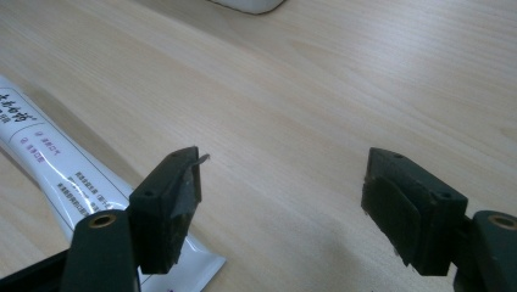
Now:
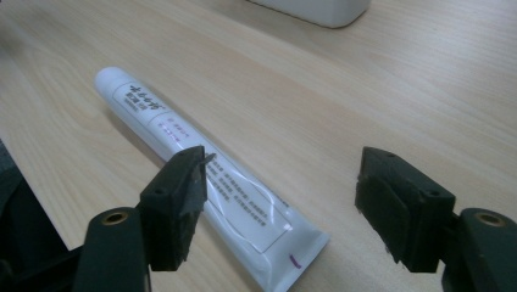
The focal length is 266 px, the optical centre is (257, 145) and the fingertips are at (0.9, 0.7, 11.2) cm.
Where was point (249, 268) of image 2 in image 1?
out of view
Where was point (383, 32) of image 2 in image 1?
[308, 16]
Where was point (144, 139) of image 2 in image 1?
[12, 157]
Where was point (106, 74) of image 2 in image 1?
out of view
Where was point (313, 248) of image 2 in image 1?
[205, 275]
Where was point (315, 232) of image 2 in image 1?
[209, 256]
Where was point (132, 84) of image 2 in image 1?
[0, 91]
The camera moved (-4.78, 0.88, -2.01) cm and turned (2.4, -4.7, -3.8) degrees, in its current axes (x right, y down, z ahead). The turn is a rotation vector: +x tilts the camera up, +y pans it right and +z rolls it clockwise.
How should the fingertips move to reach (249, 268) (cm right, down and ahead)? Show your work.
In image 1: out of view, so can't triangulate
Estimated depth ≈ 13.0 cm
Right of the camera = (x − centre x) × depth / focal length = (249 − 257) × 13.0 / 266 = -0.4 cm
Down from the camera = (y − centre y) × depth / focal length = (268 − 145) × 13.0 / 266 = 6.0 cm
Offset = (right, down, depth) − fingertips = (-0.4, 6.0, 13.0) − (0.9, 0.7, 11.2) = (-1.3, 5.3, 1.8) cm
Is that point where the fingertips would close? no
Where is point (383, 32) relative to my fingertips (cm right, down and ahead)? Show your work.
In image 1: (308, 16)
Lens distortion: small
Without the rotation = (308, 16) rotated by (-2.4, 4.7, 3.8) degrees = (338, 31)
Shift in x = 338 − 383 = -45 px
Pixels from centre = 338 − 257 = 81 px
Depth = (focal length × move right − pixels from centre × move ahead) / shift = (266 × (-4.78) − 81 × (-2.01)) / (-45) = (-1271.48 − (-162.81)) / (-45) = -1108.67 / (-45) = 24.6 cm
Right of the camera ≈ 11.8 cm
Down from the camera ≈ -10.7 cm
Offset = (right, down, depth) − fingertips = (11.8, -10.7, 24.6) − (0.9, 0.7, 11.2) = (10.9, -11.4, 13.4) cm
Is that point where the fingertips would close? no
